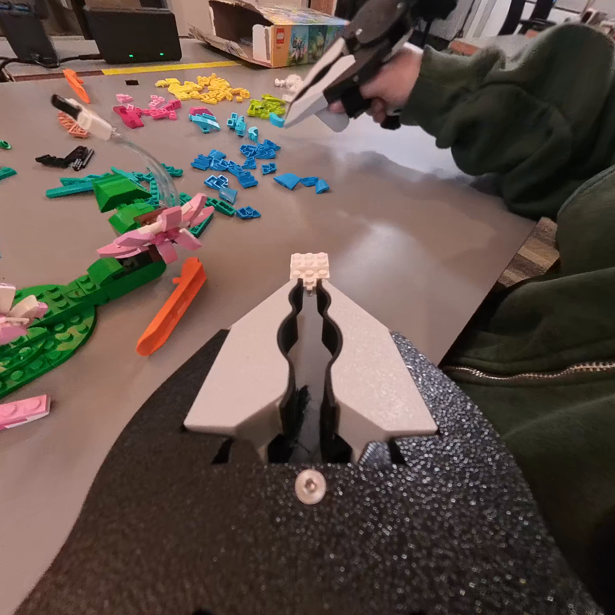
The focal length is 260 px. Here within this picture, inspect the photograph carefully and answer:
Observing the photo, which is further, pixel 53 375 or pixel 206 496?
pixel 53 375

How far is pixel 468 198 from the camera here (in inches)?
12.26

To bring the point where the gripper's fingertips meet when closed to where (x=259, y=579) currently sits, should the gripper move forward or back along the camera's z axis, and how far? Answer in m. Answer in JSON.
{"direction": "back", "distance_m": 0.113}

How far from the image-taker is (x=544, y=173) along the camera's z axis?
0.875 feet

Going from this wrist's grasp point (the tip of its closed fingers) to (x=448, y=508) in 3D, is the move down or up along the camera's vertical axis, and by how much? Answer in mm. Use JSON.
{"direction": "down", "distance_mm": 52}

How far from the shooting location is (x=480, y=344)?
0.682ft

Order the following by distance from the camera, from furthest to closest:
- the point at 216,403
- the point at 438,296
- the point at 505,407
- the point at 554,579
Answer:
the point at 438,296 → the point at 505,407 → the point at 216,403 → the point at 554,579

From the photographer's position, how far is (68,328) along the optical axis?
0.15 m

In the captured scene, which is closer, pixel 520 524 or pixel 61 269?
pixel 520 524

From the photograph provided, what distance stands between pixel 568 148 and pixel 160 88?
51.4 centimetres

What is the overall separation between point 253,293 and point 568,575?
173 millimetres

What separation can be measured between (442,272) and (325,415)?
0.17m

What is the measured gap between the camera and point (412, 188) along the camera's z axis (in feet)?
1.01

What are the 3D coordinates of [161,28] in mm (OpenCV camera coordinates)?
(-238, -455, 420)

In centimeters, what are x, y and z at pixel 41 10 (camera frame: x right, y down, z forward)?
(-35.0, -39.1, 34.0)

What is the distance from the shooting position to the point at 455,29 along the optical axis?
4.19 meters

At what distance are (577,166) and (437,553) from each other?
0.39 meters

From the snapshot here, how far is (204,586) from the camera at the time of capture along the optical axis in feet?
0.13

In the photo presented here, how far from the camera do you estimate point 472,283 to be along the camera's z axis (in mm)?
223

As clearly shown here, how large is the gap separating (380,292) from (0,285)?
21.5 centimetres

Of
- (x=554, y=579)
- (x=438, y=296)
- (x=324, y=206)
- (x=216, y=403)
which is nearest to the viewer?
(x=554, y=579)

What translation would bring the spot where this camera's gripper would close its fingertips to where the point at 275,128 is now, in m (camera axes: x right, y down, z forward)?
(-0.043, -0.228, 0.200)

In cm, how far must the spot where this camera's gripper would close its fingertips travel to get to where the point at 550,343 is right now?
16.0

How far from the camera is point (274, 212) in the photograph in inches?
9.62

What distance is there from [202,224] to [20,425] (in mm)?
161

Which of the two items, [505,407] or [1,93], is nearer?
[505,407]

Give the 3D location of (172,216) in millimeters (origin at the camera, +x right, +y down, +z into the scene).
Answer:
(-63, -43, 121)
